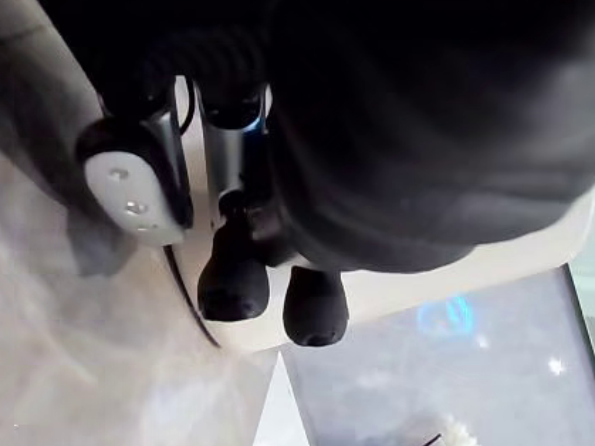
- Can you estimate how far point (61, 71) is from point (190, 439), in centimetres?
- 13.3 cm
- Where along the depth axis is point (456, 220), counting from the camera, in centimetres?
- 6.5 cm
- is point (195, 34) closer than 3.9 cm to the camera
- no
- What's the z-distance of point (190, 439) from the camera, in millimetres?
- 157 mm
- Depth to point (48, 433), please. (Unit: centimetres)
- 8.8 cm
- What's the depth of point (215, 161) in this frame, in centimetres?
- 12.8 cm
